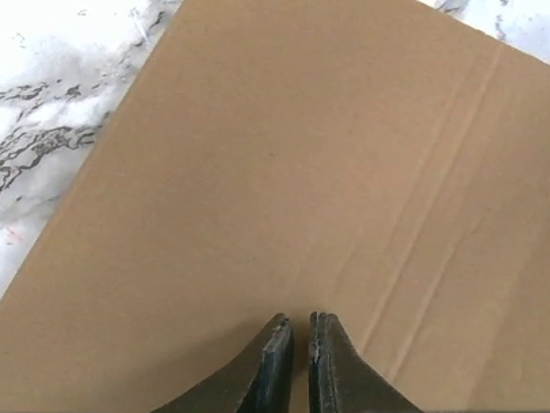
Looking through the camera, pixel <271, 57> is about 0.17 metres away.
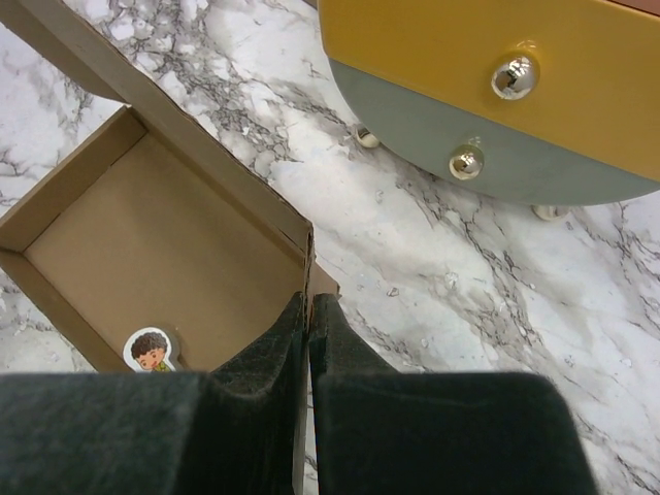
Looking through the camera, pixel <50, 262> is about 0.29 metres away.
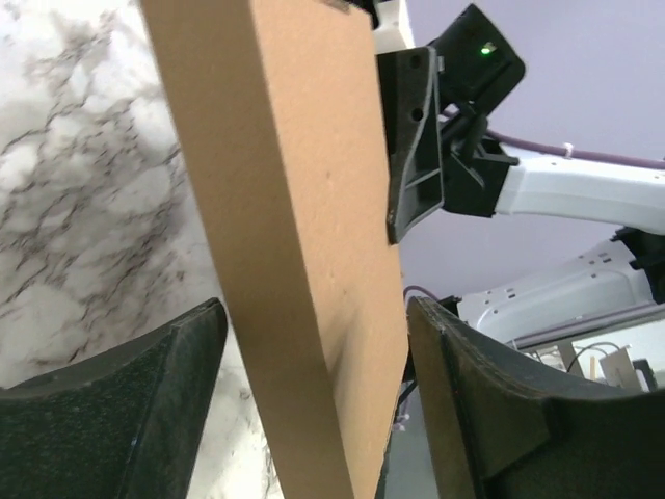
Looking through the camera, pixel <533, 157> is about 0.37 metres away.
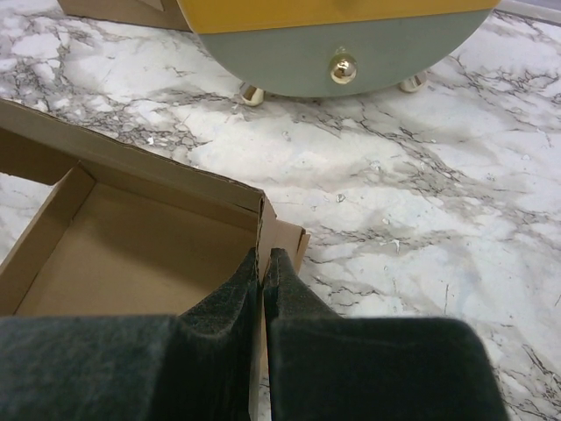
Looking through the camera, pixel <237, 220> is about 0.27 metres away.
